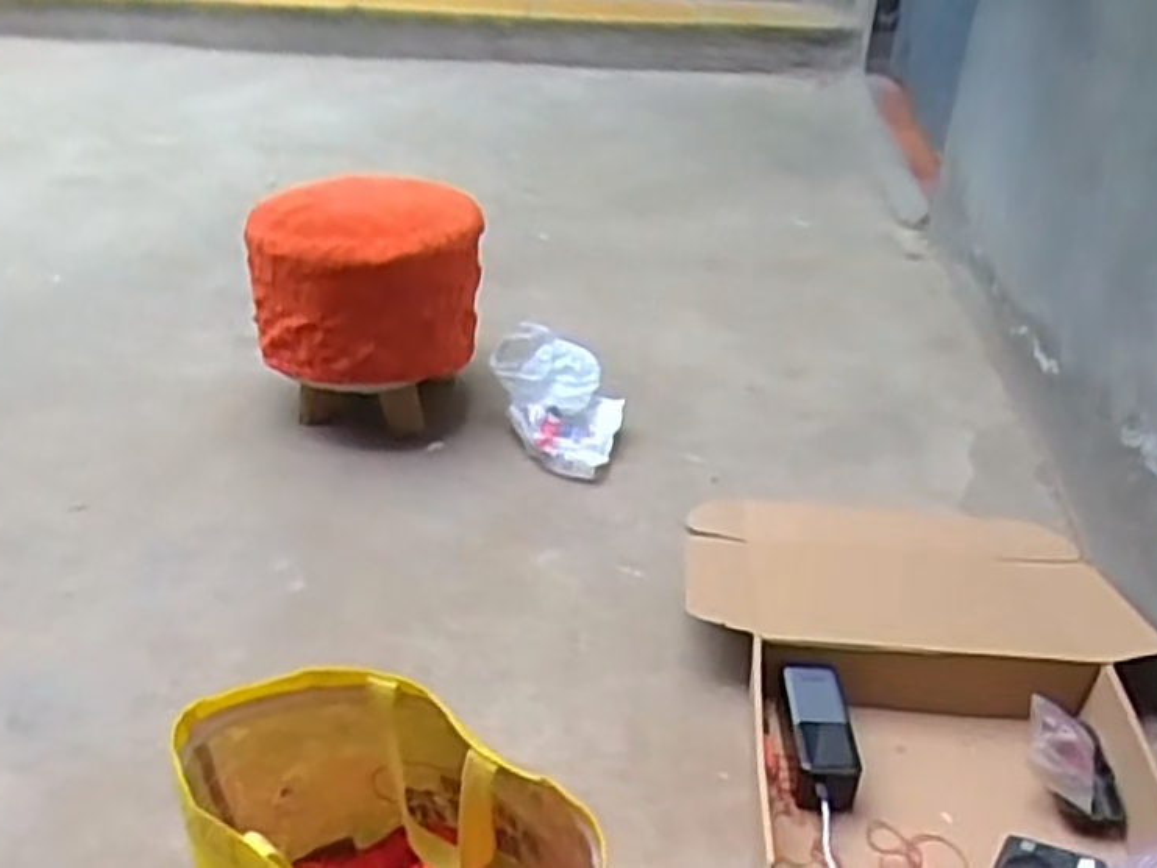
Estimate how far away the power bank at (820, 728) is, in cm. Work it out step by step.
Edge pixels: (810, 664), (832, 811)
Real size ≈ 13.6 cm
Size in pixels = √((832 − 810)² + (811 − 664)²) = 149 px
Focal length ≈ 1090 px
Distance = focal length × real size ÷ size in pixels = 1090 × 13.6 ÷ 149 = 99.5 cm
